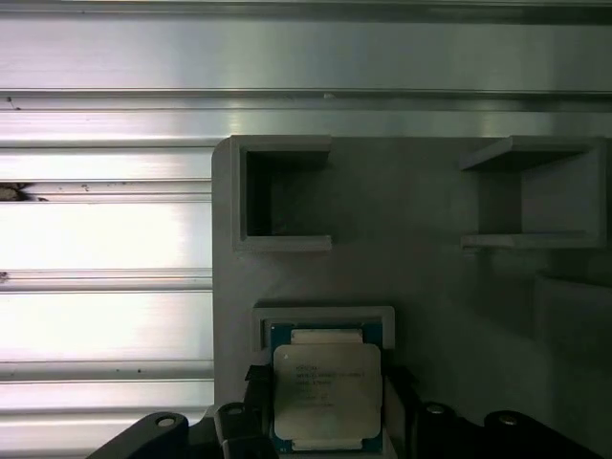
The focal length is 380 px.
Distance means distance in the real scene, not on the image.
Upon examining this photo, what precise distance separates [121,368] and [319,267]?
0.327ft

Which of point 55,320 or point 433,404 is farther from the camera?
point 55,320

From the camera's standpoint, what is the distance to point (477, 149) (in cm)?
16.5

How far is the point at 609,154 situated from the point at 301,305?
151 mm

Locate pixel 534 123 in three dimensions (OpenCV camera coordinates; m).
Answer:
(0.104, -0.050, 0.170)

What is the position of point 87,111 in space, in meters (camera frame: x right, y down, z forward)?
(-0.096, -0.054, 0.165)

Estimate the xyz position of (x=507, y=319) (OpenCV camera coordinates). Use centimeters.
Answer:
(8.9, 3.8, 16.5)

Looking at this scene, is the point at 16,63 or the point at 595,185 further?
the point at 16,63

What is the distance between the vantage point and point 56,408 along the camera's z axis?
167mm

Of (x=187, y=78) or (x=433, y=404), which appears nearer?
(x=433, y=404)

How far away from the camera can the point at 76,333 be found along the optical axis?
0.546ft

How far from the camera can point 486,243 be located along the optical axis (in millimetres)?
143

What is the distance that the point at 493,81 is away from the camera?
16.9 cm

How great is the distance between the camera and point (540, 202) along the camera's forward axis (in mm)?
151

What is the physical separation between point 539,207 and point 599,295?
39 millimetres

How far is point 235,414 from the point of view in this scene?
103 millimetres

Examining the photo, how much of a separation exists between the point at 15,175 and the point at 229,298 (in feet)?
0.360

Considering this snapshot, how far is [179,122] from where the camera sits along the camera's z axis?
0.166 m

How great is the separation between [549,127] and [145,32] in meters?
0.186

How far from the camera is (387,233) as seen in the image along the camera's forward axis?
163mm
